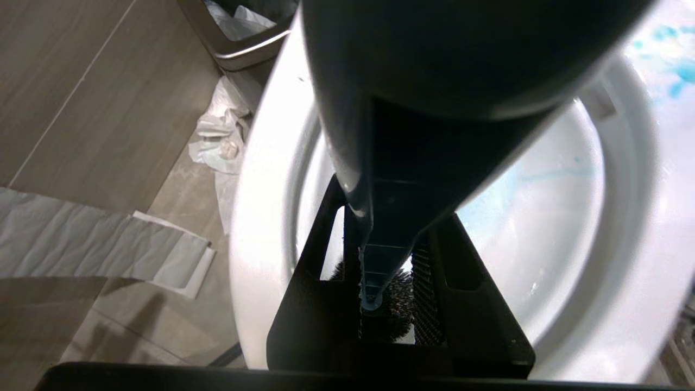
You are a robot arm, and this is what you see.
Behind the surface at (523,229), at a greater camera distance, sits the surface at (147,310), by 0.329 m.
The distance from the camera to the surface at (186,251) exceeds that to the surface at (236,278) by 0.428 m.
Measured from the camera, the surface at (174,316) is 0.716 m away.
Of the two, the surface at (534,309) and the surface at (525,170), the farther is the surface at (525,170).
